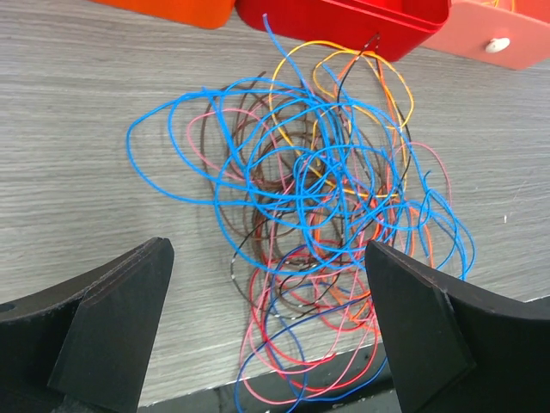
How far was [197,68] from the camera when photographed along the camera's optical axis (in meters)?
0.27

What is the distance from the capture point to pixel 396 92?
34.3 cm

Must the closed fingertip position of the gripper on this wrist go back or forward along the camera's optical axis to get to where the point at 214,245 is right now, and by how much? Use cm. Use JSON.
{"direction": "forward", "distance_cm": 10.8}

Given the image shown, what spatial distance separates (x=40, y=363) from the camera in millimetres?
66

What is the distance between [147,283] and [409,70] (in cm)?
34.4

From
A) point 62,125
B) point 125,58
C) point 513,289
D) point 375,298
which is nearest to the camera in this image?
point 375,298

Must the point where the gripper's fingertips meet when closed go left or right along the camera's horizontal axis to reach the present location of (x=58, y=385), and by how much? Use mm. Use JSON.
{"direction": "left", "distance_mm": 43}

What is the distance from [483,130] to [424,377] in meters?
0.38

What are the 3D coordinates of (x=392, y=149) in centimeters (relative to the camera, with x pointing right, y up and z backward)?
(11.3, 5.7, -32.6)

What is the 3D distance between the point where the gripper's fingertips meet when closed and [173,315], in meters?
0.13

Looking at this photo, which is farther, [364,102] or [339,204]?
[364,102]

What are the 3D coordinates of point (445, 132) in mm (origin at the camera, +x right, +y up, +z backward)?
(183, 81, -362)

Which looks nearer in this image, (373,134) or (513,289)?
(373,134)

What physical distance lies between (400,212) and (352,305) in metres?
0.10

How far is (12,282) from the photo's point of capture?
209 mm

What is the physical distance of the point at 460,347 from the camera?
0.250ft

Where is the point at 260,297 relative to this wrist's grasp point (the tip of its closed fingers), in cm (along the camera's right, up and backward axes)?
(-0.9, -5.2, -11.7)

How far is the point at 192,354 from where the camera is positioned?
0.24m

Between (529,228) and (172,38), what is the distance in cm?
43.4

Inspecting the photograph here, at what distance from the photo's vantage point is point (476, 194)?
1.210ft

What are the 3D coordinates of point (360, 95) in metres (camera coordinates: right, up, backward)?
(0.082, 0.109, -0.325)

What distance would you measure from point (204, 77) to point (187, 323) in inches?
7.47

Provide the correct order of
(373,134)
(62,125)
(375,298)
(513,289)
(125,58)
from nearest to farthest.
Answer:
(375,298) → (62,125) → (125,58) → (373,134) → (513,289)

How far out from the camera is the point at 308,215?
0.29 metres

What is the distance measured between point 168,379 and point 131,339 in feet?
0.49

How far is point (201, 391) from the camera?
0.24m

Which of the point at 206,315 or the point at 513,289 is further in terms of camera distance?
the point at 513,289
